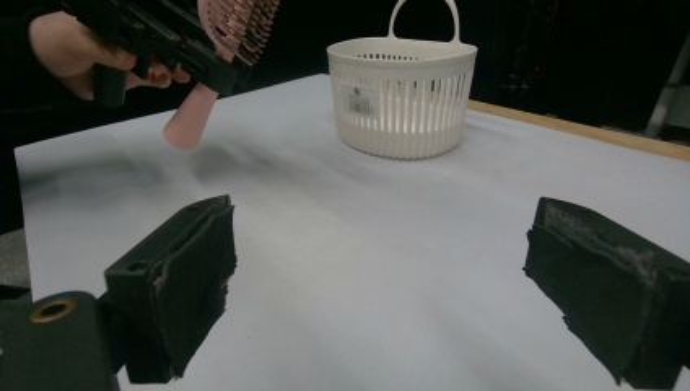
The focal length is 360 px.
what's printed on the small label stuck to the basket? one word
barcode

does the brush @ (240, 20) sit further than 100 millimetres away from the lens
Answer yes or no.
yes

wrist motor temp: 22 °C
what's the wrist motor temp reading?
22 °C

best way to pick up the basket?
Lift it by the handle

which is nearer, the basket @ (402, 90) or the surface at (474, 88)
the basket @ (402, 90)

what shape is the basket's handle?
It's a tall, narrow arch.

